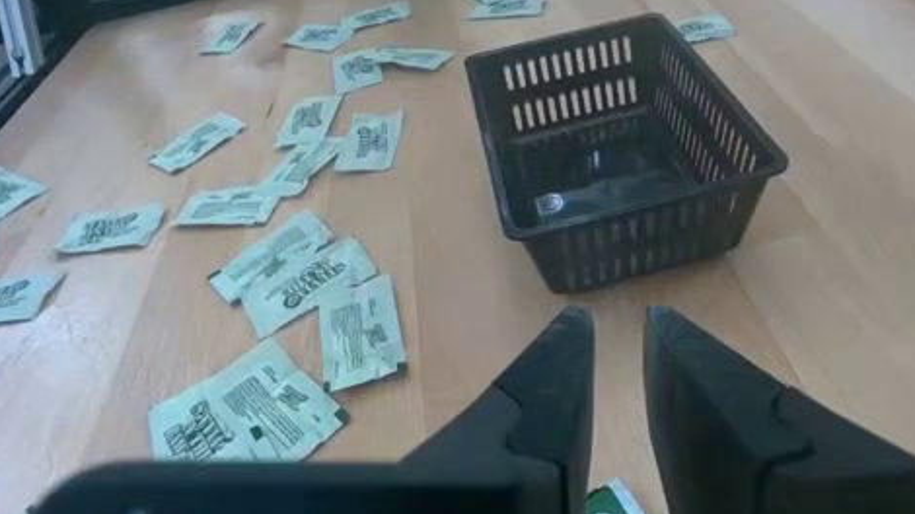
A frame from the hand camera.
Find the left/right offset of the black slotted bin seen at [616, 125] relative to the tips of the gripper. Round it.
3 centimeters right.
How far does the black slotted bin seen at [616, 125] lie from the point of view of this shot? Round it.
37 centimeters.
